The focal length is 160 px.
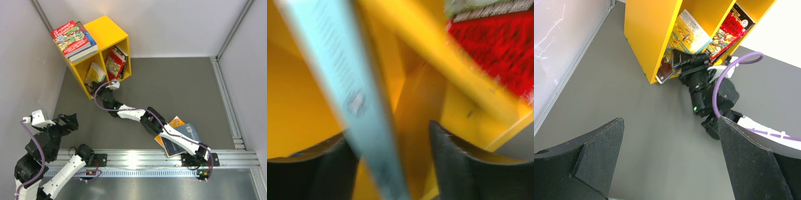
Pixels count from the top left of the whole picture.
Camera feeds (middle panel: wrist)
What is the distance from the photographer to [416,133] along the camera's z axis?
0.725 feet

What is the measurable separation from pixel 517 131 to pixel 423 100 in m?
0.132

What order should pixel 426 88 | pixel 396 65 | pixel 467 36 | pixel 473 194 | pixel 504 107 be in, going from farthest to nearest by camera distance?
pixel 396 65, pixel 426 88, pixel 467 36, pixel 504 107, pixel 473 194

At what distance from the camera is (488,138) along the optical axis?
0.145 m

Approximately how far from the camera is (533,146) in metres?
0.126

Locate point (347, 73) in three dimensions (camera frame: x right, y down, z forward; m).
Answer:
(-0.022, -0.012, 0.069)

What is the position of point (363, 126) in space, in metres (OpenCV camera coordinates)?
(-0.018, 0.012, 0.080)

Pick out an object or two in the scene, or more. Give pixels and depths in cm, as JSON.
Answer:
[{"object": "pale blue book", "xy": [357, 104], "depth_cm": 7.5}]

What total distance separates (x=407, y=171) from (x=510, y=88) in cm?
13.7

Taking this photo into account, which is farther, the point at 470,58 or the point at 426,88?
the point at 426,88

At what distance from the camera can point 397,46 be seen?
287 millimetres

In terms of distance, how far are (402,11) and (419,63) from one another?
0.793 feet

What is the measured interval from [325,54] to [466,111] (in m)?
0.158

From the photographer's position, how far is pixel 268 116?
162 mm

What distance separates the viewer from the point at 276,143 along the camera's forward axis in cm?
14.8

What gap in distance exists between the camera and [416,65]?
0.316m

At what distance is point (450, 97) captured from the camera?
210mm

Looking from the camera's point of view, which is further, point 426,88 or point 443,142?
point 426,88
